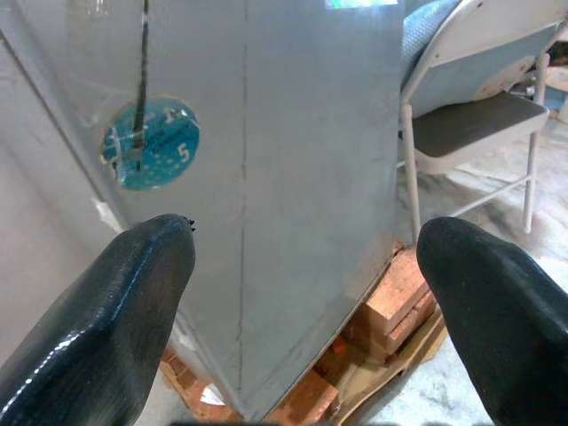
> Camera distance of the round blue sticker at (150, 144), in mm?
About 268 mm from the camera.
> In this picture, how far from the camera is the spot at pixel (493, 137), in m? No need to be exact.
The camera is 0.82 m from the spot at pixel (493, 137).
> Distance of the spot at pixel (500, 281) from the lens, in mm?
It's 70 mm away.
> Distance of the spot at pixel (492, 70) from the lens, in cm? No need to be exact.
It's 82 cm away.
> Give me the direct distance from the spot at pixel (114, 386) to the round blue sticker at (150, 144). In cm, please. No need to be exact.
roughly 23 cm
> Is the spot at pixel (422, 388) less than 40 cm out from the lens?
nope
